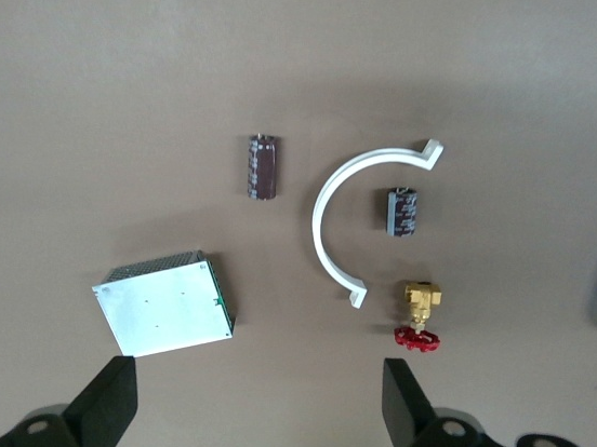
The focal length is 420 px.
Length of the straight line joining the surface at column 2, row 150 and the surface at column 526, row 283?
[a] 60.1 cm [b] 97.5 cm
[a]
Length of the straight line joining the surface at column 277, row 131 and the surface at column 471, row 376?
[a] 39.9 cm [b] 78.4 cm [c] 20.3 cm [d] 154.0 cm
[a]
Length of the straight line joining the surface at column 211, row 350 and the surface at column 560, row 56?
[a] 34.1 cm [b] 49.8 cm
[b]
